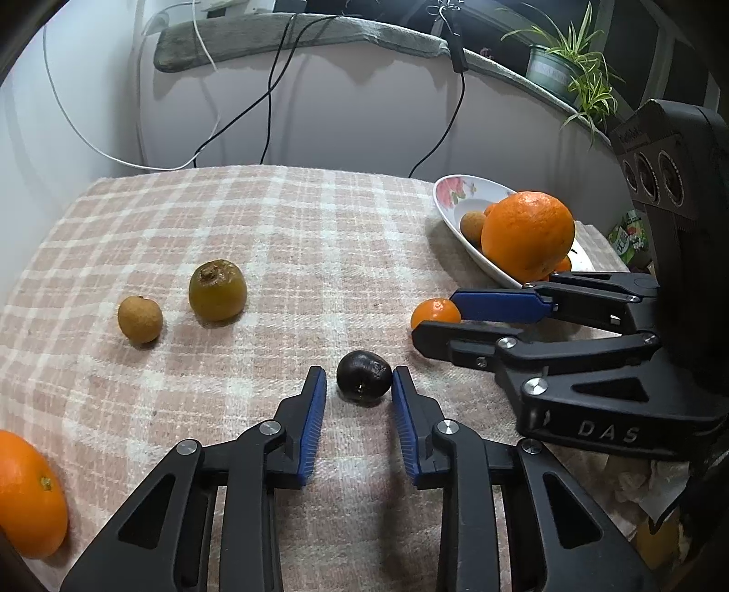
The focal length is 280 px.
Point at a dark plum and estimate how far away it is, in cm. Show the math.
Pixel: (363, 376)
Opposite edges: (353, 402), (373, 353)
Size in the image = √((373 - 353)² + (402 - 353)²) = 53 px
Real size ≈ 2.4 cm
Distance = focal length · real size / size in the image = 280 · 2.4 / 53 = 12.7 cm
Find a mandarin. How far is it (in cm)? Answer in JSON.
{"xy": [435, 312], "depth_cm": 14.6}
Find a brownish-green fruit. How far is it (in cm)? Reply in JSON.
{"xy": [218, 290], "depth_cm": 12.6}
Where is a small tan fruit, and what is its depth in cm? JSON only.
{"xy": [140, 319], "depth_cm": 10.9}
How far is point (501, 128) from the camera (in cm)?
38.6
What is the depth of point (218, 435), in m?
0.100
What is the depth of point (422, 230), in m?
0.230
